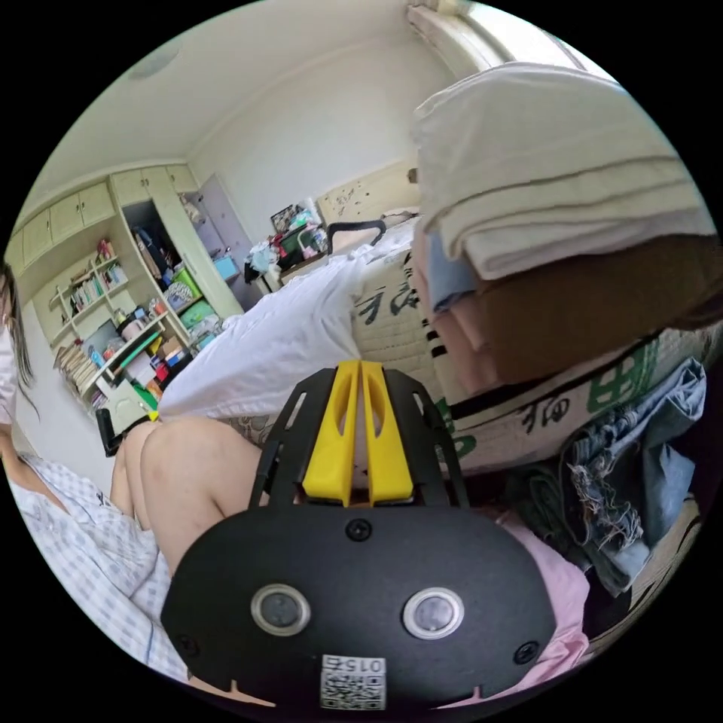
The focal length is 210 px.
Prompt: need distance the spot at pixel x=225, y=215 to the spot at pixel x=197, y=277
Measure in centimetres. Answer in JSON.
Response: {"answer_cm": 110.2}

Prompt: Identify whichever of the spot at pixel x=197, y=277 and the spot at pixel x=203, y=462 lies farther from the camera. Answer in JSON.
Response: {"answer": "spot at pixel x=197, y=277"}

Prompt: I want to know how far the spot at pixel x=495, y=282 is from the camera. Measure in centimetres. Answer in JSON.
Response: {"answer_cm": 11.7}

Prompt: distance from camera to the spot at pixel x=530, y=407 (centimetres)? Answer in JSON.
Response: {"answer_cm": 18.0}

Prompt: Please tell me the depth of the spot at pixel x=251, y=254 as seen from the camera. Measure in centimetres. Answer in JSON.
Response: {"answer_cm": 207.0}

